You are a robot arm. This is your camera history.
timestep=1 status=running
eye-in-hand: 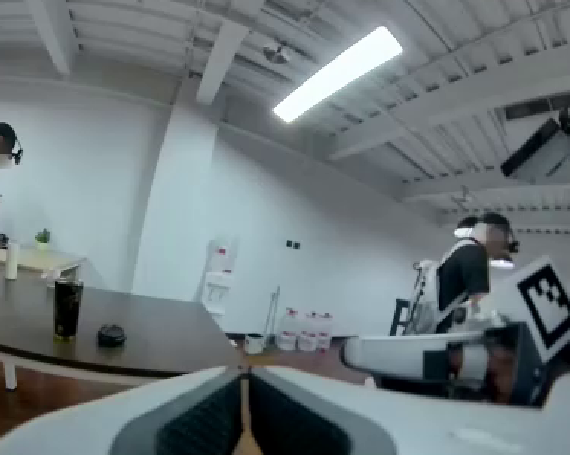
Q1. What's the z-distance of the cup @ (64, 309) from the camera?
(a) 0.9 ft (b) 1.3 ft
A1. (b) 1.3 ft

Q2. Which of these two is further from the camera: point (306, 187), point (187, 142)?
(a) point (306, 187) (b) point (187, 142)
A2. (a) point (306, 187)

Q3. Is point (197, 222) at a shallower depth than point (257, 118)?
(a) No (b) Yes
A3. (b) Yes

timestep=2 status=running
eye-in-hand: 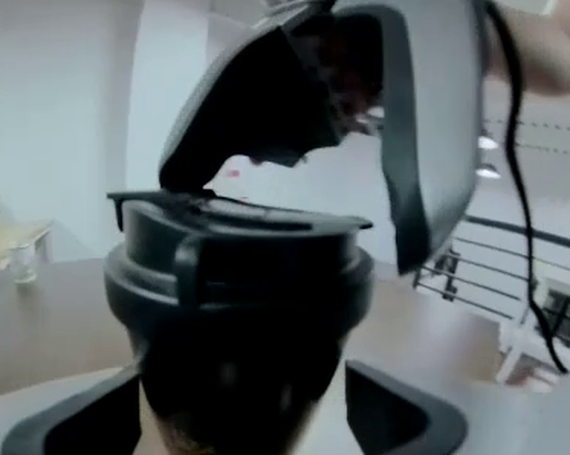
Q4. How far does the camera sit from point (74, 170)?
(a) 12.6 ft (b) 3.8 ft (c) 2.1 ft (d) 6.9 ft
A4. (b) 3.8 ft

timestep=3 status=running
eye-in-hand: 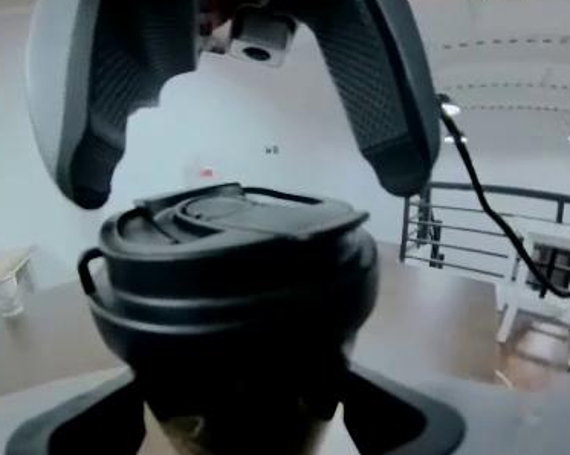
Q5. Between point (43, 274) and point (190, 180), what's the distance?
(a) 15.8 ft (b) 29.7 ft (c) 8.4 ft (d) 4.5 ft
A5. (d) 4.5 ft

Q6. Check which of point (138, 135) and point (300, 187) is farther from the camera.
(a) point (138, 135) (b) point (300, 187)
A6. (b) point (300, 187)

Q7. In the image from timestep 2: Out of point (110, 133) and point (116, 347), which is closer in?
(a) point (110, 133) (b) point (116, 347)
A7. (b) point (116, 347)

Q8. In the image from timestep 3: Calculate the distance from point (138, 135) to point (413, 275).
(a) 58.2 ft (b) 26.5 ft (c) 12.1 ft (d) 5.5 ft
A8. (d) 5.5 ft

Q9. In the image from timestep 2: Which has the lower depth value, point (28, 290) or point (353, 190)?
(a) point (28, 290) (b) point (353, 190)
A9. (a) point (28, 290)

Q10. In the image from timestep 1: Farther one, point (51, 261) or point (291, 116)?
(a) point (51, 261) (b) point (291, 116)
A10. (b) point (291, 116)

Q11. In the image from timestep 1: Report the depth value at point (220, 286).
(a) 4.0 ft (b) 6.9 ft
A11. (b) 6.9 ft

